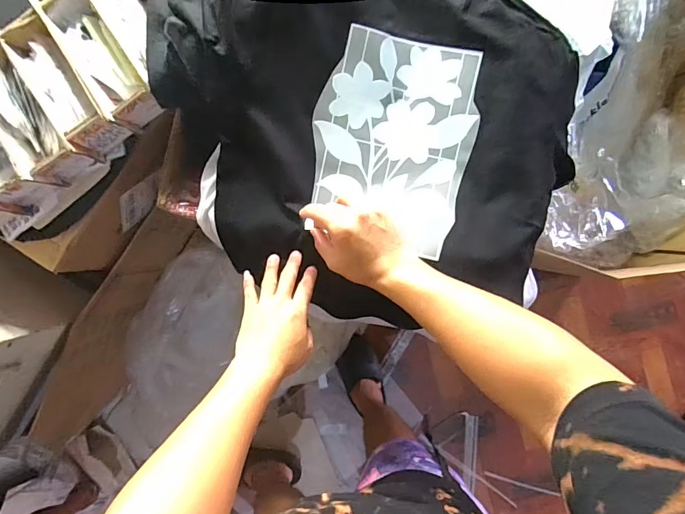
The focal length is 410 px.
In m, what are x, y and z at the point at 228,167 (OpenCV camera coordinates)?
(-0.152, -0.119, 0.541)

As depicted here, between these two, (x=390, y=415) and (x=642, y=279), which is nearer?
(x=390, y=415)

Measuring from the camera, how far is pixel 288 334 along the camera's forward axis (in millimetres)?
479

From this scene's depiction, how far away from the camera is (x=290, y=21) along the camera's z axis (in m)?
0.500

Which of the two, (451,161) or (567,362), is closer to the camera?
(567,362)

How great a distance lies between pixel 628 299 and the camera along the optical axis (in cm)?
122.4

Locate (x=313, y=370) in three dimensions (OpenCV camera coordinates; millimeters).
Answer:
(-78, 302, 1081)

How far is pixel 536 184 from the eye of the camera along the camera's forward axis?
21.25 inches

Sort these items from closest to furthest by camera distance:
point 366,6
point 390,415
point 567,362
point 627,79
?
point 567,362 < point 366,6 < point 627,79 < point 390,415

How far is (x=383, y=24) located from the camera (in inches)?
20.76

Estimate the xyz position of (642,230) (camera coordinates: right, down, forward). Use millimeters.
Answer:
(630, -57, 856)

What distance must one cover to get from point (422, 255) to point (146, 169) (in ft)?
1.434

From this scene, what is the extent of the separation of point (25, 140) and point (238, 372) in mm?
419

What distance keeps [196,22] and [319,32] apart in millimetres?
147

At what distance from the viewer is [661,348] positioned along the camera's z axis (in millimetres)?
1233

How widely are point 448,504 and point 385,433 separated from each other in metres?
0.475

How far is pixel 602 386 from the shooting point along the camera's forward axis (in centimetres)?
28.1

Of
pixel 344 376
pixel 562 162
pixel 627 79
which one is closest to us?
pixel 562 162

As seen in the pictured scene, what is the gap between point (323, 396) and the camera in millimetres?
1228

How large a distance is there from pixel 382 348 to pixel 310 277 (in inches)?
28.95

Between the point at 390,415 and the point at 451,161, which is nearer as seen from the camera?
the point at 451,161

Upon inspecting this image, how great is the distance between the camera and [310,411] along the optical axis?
1.213m

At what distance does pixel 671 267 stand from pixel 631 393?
0.593 meters
